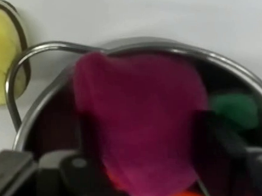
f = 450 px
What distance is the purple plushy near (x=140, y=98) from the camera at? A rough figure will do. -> Somewhere near 0.16m.
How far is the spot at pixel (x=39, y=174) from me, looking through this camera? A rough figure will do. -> 0.12m from the camera.
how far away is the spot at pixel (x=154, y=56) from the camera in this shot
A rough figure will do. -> It's about 0.18m away.
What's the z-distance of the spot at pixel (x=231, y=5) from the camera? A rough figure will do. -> 0.23m from the camera.
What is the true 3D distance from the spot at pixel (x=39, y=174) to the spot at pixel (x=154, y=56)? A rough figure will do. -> approx 0.08m
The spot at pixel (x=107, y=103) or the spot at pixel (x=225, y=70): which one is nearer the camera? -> Closer: the spot at pixel (x=107, y=103)
